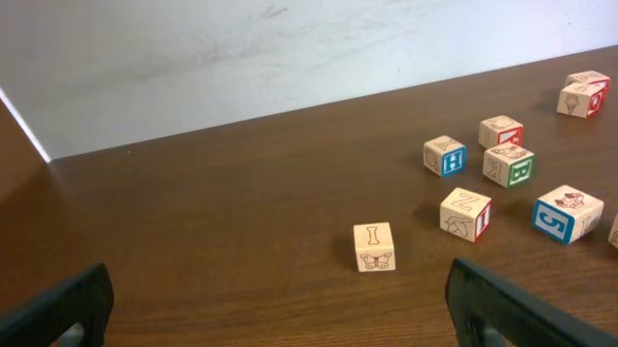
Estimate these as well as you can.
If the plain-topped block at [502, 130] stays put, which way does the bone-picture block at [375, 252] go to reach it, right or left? right
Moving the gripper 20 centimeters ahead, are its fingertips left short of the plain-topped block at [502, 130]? yes
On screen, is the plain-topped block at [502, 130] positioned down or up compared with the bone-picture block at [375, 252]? up
